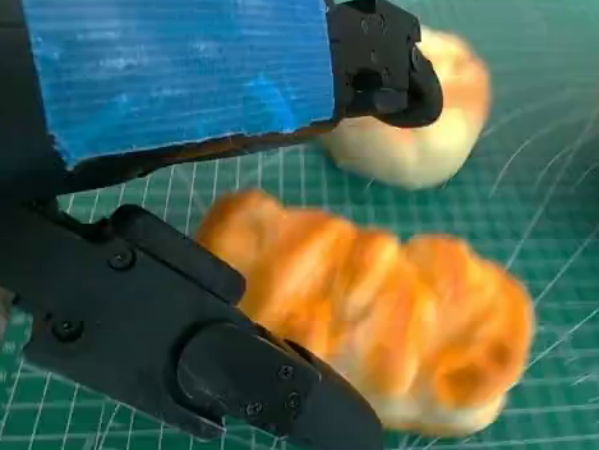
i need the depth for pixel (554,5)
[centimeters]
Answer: Around 31.6 centimeters.
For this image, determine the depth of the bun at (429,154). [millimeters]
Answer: Depth: 208 millimeters.
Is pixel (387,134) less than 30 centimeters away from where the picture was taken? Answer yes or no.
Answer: yes
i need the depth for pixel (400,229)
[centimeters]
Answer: The depth is 20.9 centimeters.
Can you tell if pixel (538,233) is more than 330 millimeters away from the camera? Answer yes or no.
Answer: no
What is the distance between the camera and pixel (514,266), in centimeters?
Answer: 19.8 centimeters from the camera.
